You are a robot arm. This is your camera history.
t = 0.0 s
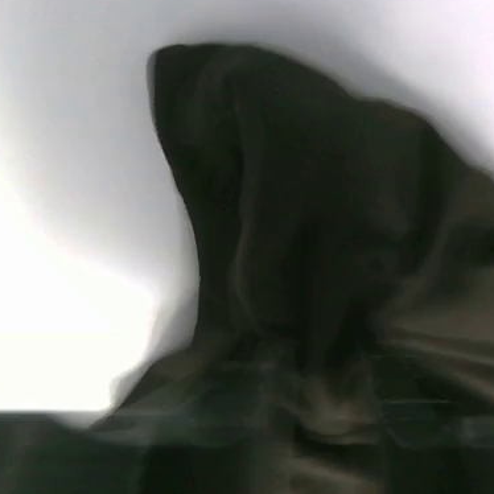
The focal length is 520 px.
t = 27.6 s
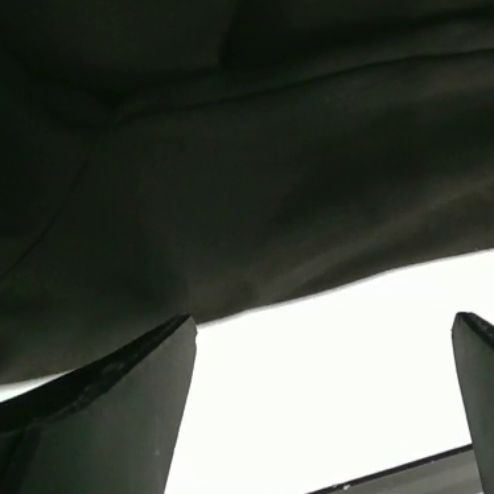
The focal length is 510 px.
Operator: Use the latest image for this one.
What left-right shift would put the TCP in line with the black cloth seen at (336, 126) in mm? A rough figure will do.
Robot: 5 millimetres to the right
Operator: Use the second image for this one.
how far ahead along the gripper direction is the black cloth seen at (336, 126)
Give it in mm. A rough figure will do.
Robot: 35 millimetres
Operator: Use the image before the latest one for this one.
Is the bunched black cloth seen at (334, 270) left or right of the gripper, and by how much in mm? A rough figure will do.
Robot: 4 millimetres to the right
